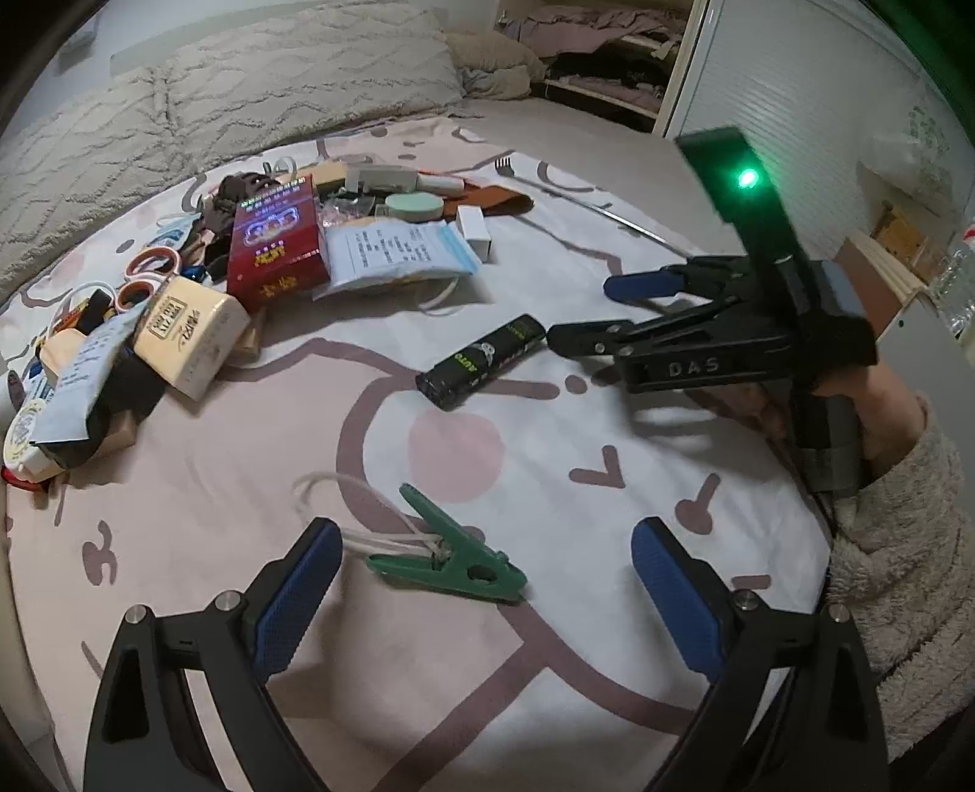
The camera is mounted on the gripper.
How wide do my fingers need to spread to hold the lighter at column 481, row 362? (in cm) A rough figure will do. 2 cm.
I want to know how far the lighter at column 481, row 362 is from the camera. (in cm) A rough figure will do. 18 cm.
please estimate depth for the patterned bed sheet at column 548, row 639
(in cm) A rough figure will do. 11 cm.
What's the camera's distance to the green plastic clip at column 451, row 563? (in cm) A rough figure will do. 12 cm.
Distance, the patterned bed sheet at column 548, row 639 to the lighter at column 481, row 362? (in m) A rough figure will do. 0.12 m.
